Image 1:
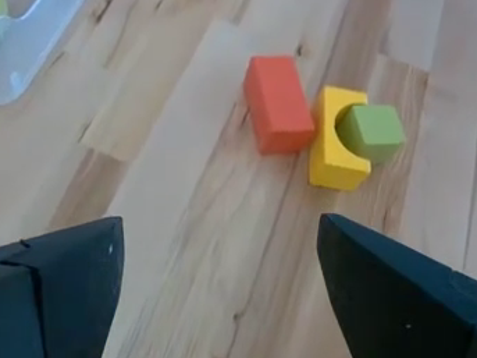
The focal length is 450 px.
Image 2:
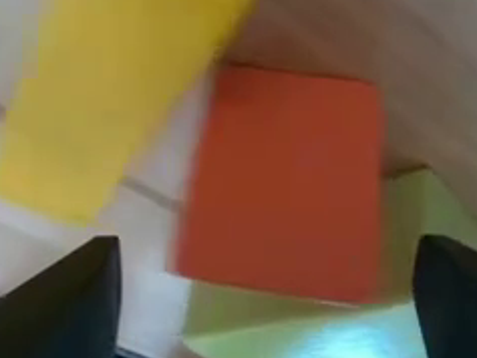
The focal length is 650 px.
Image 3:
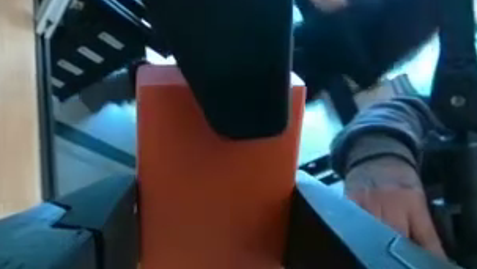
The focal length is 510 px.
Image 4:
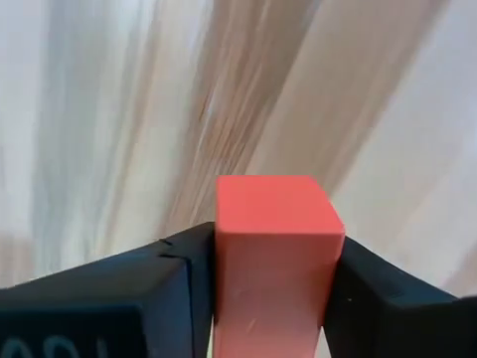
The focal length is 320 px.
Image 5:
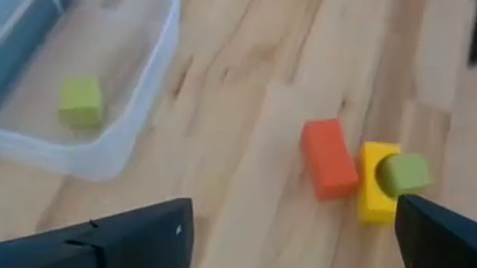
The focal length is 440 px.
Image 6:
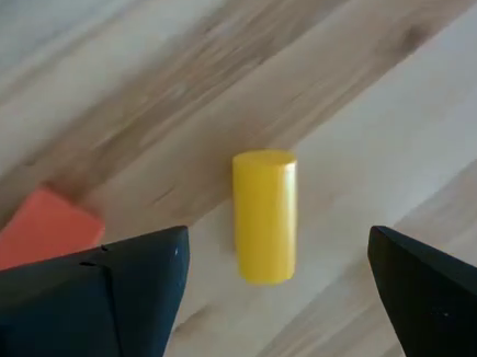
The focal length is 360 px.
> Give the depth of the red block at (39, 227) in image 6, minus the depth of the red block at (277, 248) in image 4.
6 cm
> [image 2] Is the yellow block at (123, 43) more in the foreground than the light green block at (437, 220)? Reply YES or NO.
YES
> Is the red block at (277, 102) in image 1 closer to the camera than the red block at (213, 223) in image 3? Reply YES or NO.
NO
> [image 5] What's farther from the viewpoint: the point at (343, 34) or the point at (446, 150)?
the point at (343, 34)
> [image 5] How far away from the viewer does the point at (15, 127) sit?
39 cm
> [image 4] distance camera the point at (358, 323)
7 cm
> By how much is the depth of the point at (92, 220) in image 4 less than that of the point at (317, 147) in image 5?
21 cm
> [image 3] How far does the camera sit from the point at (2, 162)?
42 cm
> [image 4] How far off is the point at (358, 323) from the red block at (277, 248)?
2 cm
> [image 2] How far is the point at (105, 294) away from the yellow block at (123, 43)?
4 cm
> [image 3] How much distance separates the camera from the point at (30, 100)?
49 cm
